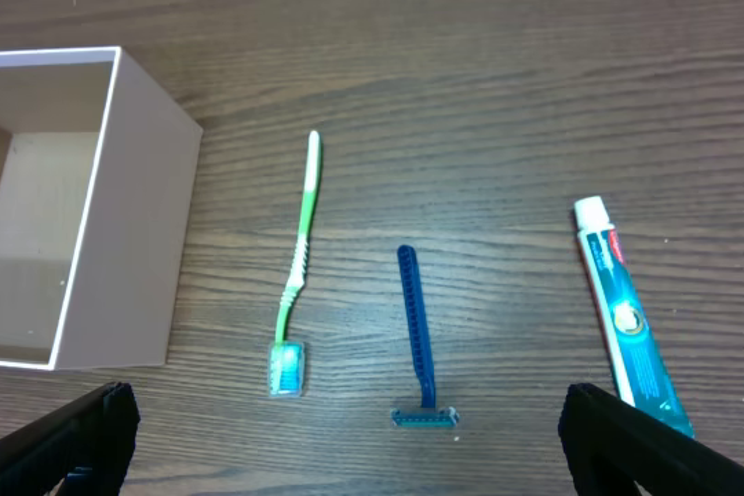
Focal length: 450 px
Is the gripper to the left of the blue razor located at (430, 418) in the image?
yes

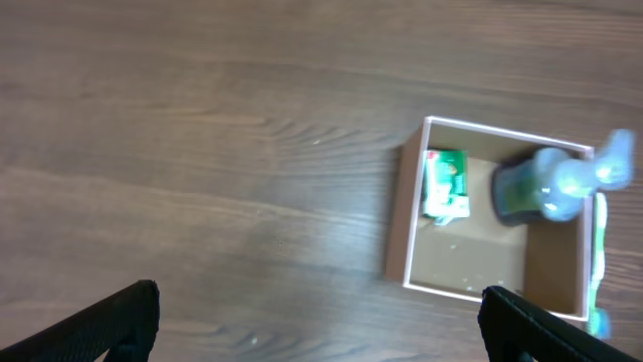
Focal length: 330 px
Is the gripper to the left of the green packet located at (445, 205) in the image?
yes

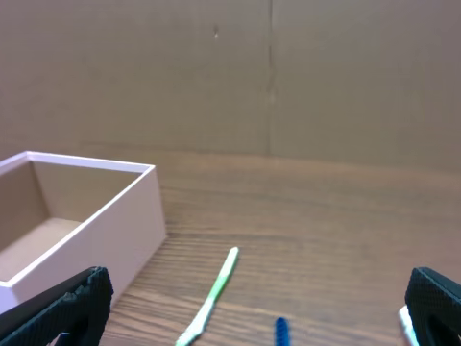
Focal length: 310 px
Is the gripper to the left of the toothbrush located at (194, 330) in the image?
no

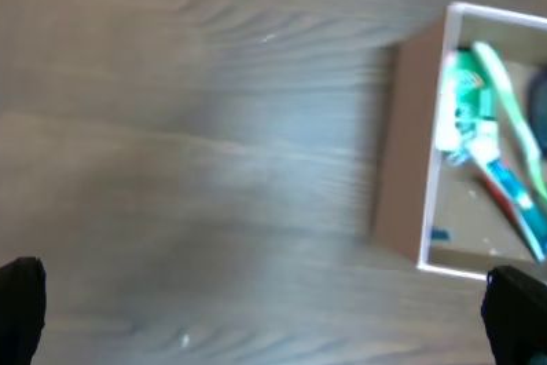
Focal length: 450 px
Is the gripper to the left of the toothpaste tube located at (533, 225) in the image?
yes

